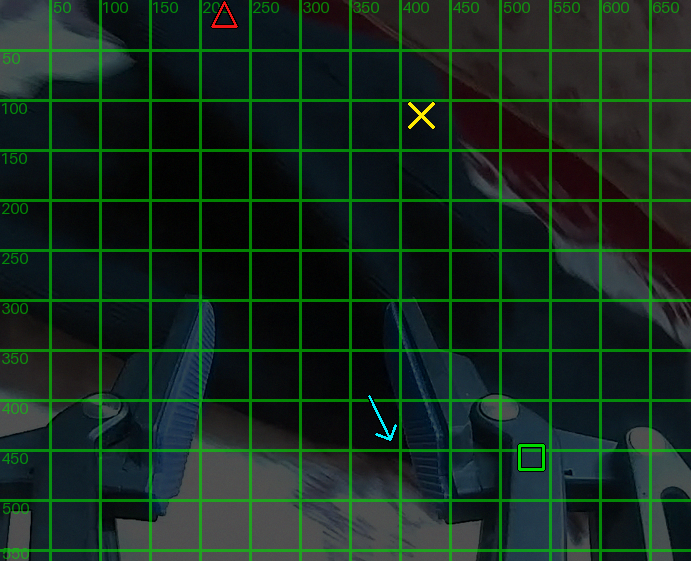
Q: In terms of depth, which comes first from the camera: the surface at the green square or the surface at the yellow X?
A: the surface at the green square
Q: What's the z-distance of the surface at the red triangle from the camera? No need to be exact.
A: 166 millimetres
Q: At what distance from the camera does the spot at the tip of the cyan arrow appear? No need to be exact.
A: 184 millimetres
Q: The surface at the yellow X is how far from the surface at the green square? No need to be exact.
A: 146 millimetres
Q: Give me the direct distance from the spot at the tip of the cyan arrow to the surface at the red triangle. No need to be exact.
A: 168 millimetres
